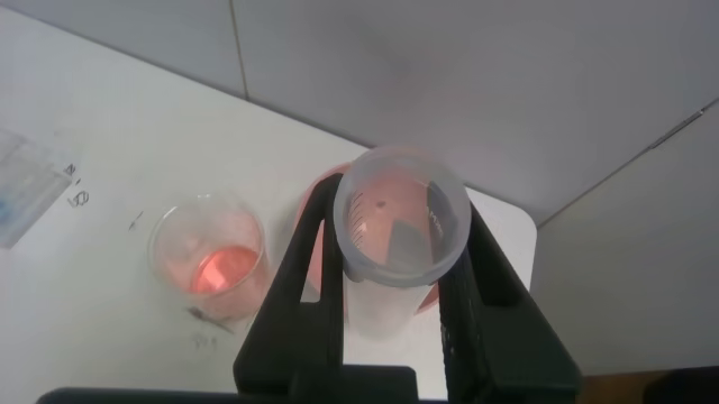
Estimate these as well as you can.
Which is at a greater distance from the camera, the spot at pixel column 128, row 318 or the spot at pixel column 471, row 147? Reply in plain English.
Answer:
I'd go with the spot at pixel column 471, row 147.
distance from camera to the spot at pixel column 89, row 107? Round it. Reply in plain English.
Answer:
17 in from the camera.
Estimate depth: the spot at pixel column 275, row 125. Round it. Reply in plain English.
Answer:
About 18 in from the camera.
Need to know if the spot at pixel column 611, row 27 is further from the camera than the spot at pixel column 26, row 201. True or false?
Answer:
False
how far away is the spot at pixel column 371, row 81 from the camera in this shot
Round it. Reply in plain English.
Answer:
It's 14 in away.
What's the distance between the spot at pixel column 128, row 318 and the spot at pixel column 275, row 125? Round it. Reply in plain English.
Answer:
My estimate is 10 in.
